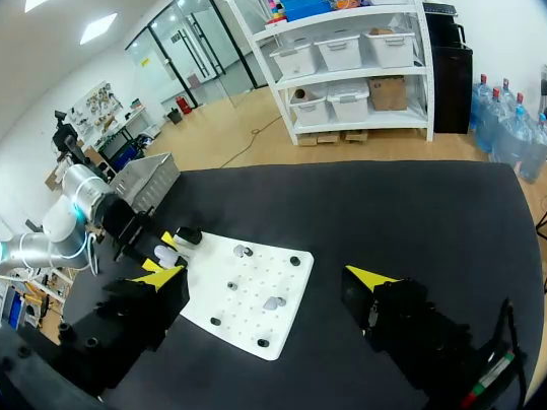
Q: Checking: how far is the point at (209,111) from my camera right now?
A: 3.585 m
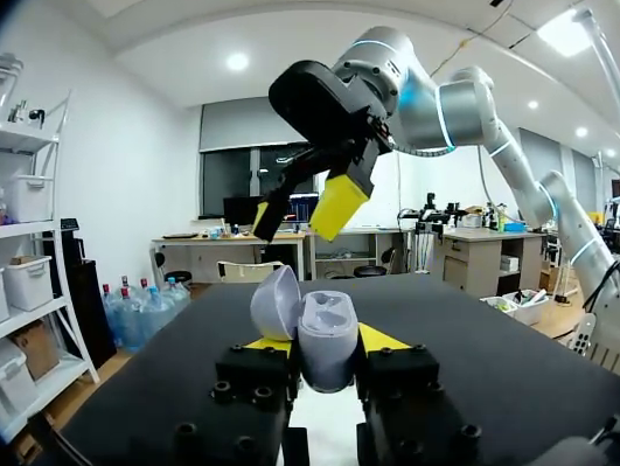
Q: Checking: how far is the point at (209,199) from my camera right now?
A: 3.036 m
